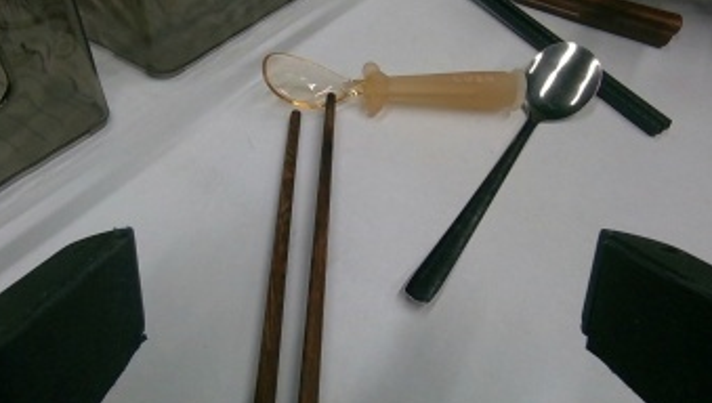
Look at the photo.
Q1. How far is the point at <419, 45> beyond the point at <320, 175> as seen from the camera in m? Tell me briefly.
A1. By about 0.082 metres.

Q2. For the point at <492, 126> and the point at <177, 336>, whose distance to the camera is larger? Tell me briefly.
A2. Looks like the point at <492, 126>.

Q3. Camera-to-point at <101, 3> range in m? Answer in a sentence.
A3. Its depth is about 0.200 metres.

Q4. Farther one, the point at <234, 145> or the point at <601, 51>? Tell me briefly.
A4. The point at <601, 51>, I'd say.

